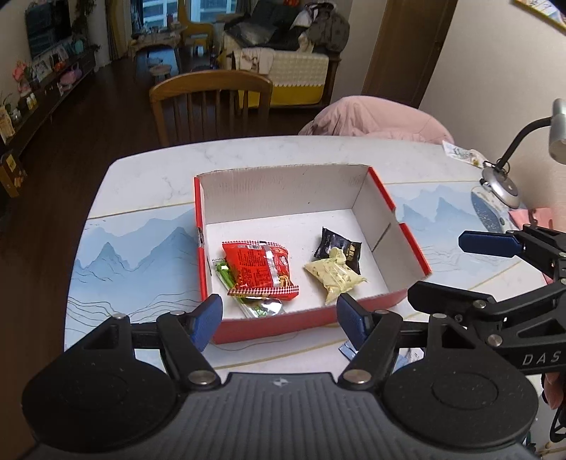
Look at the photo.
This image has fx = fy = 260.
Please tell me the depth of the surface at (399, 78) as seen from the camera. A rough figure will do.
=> about 204 centimeters
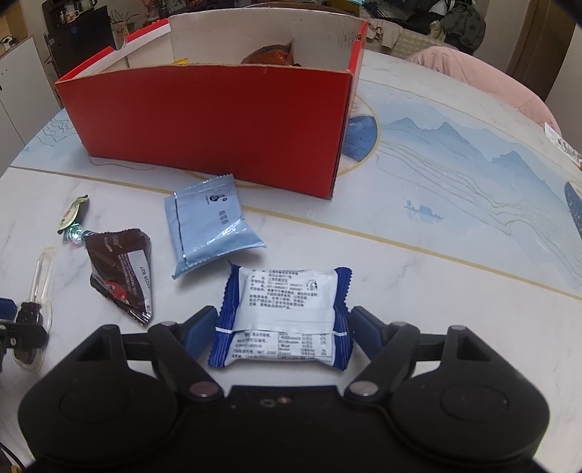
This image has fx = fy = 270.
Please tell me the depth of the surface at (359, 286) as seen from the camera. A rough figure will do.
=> about 18 centimeters
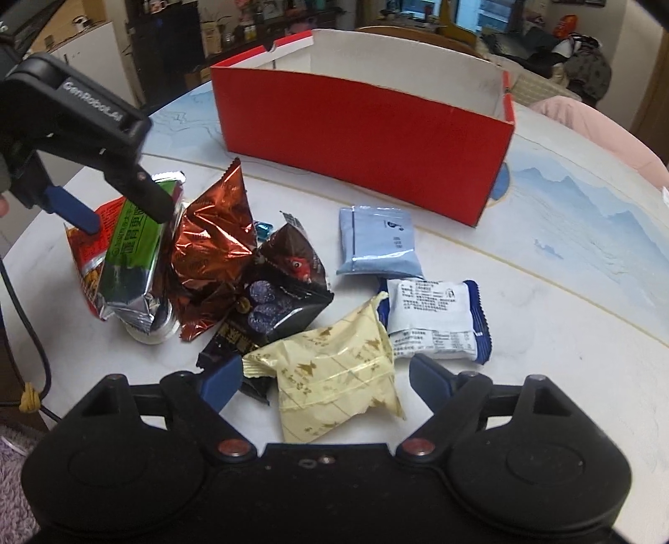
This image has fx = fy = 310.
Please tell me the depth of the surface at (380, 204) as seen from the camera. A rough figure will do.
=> about 27 centimeters
